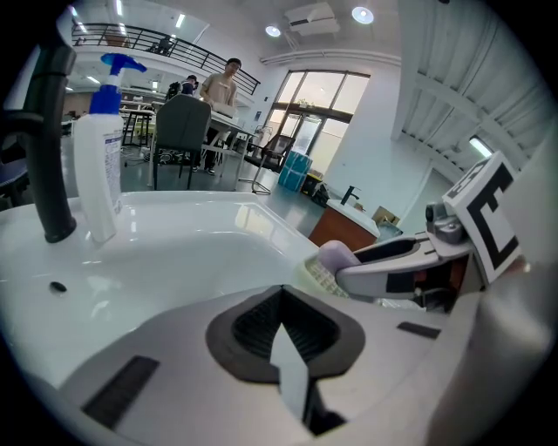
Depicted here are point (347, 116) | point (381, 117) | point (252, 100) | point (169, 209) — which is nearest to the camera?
point (169, 209)

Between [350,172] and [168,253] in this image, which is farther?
[350,172]

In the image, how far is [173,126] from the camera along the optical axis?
2.192 feet

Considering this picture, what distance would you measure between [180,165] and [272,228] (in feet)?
6.981

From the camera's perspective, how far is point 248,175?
2.479 m

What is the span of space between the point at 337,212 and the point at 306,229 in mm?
753

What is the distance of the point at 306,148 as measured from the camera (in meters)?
3.840

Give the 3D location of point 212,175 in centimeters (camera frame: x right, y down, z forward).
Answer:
(-97.5, -67.9, 174.4)

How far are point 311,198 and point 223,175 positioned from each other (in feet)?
6.830

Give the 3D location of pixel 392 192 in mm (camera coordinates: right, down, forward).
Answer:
(2634, -672, 2458)

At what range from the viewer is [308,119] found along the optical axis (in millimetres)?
3610

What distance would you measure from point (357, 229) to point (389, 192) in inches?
110.75

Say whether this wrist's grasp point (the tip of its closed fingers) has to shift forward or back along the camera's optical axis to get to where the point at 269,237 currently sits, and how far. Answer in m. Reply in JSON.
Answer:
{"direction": "forward", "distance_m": 0.099}

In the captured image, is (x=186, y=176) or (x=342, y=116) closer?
(x=186, y=176)

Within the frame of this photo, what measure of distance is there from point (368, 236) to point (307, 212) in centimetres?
146.8

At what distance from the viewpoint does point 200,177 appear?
1523mm

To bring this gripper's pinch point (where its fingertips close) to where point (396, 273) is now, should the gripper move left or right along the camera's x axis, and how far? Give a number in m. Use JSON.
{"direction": "right", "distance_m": 0.078}

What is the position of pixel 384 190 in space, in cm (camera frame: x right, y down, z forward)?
(245.8, -74.1, 256.3)

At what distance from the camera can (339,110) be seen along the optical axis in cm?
300.7

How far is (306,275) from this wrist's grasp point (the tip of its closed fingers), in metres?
0.045

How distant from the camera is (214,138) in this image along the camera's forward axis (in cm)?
129.2

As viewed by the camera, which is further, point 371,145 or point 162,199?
point 371,145

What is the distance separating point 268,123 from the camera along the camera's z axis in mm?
4439

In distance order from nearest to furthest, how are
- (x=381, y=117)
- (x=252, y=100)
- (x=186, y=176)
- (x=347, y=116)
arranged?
(x=186, y=176)
(x=381, y=117)
(x=347, y=116)
(x=252, y=100)

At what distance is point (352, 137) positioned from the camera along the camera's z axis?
2745mm

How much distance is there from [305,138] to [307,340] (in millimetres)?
4731

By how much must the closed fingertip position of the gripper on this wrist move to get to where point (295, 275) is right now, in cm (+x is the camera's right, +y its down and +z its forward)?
(1.2, 1.5, 4.8)
